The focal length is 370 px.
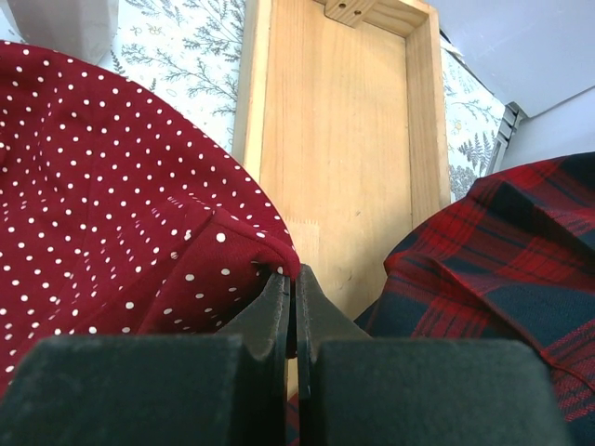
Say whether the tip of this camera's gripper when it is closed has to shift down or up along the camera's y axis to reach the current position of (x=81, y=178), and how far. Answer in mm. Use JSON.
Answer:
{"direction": "up", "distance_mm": 51}

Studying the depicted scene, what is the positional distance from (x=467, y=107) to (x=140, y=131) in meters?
0.468

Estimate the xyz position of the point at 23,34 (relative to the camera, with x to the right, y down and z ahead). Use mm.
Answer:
(-213, -149, 280)

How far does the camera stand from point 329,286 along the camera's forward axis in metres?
0.374

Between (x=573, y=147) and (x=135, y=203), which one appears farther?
(x=573, y=147)

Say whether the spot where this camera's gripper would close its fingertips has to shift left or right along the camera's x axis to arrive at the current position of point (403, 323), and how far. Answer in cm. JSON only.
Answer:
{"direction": "right", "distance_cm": 7.6}

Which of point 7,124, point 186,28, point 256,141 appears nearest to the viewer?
point 7,124

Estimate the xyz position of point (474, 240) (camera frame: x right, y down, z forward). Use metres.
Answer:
(0.144, 0.011, 0.297)

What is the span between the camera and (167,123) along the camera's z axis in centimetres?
23.8

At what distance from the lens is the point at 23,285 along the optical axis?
0.223 m

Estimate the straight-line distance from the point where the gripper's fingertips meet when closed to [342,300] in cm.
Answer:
23.9

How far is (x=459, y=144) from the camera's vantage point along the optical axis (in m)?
0.507

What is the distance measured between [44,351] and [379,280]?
0.387 meters

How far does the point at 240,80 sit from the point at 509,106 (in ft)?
1.523

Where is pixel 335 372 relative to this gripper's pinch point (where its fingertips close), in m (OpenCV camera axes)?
(0.005, -0.006, -0.115)

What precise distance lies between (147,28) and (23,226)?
0.754 ft

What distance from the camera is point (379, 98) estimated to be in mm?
455

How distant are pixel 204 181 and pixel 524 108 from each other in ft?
1.918

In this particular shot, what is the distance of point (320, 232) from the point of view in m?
0.382

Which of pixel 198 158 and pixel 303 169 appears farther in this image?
pixel 303 169

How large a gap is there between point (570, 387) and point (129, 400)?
0.659 ft

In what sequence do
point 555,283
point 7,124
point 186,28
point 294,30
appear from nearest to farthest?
point 555,283
point 7,124
point 186,28
point 294,30

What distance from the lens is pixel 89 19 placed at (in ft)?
0.854

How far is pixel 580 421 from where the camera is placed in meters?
0.154

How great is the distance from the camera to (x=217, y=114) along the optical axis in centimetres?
36.6

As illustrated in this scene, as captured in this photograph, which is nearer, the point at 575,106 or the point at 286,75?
the point at 286,75

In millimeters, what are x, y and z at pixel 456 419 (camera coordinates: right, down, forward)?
(13, 16, 29)
